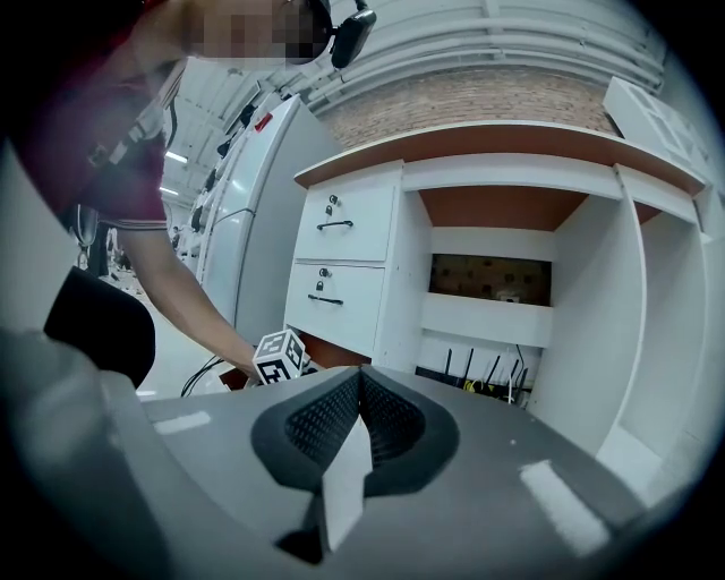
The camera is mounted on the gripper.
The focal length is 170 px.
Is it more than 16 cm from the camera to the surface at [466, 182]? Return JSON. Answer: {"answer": true}
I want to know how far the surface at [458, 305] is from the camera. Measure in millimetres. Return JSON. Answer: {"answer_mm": 625}
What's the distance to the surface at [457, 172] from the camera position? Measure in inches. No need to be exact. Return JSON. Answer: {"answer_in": 12}
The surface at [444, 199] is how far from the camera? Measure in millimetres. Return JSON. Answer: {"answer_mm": 483}
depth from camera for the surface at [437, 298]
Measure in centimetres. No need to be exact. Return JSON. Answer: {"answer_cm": 67}
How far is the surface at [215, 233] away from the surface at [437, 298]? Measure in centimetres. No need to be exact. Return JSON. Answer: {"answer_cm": 125}
